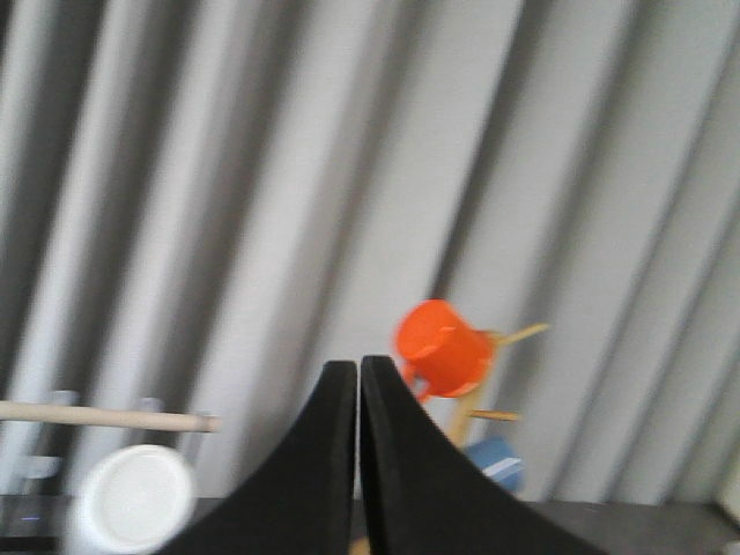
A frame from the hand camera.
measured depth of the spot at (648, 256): 70.1 cm
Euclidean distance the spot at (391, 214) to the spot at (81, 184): 30.5 cm
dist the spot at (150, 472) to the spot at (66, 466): 20.6 cm
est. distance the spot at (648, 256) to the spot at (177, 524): 59.1 cm
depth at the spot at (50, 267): 54.4 cm
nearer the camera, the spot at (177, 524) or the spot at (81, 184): the spot at (177, 524)
